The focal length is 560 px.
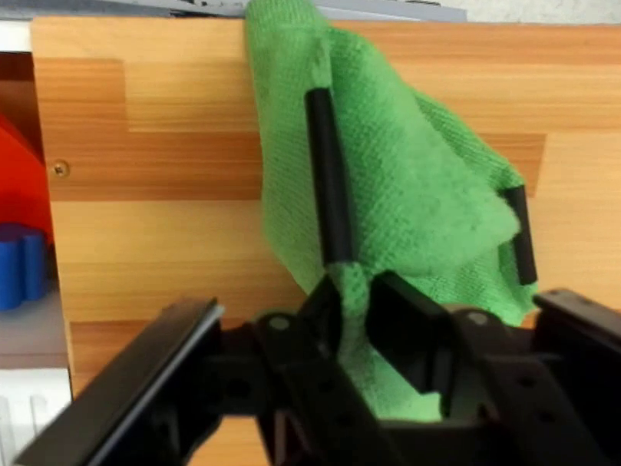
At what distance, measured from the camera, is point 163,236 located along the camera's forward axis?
253 millimetres

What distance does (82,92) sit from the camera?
0.746 feet

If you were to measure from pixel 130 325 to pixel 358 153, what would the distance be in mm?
153

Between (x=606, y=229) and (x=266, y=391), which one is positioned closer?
(x=266, y=391)

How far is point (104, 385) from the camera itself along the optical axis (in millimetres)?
93

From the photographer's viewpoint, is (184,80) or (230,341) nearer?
(230,341)

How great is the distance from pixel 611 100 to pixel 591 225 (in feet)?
0.192

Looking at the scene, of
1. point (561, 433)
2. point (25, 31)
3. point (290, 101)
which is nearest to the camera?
point (561, 433)

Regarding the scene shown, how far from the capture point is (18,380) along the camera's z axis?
0.885ft

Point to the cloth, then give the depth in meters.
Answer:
(412, 204), 0.173 meters

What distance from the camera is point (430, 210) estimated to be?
0.577ft

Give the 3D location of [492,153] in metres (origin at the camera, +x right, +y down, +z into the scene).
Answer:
(0.076, -0.034, 0.244)

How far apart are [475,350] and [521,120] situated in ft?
0.564

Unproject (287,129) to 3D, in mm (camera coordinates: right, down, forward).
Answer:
(-8, -34, 186)

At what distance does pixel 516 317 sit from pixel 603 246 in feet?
0.218

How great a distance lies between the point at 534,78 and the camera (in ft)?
0.823

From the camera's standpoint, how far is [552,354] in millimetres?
117

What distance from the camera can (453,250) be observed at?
18.0cm
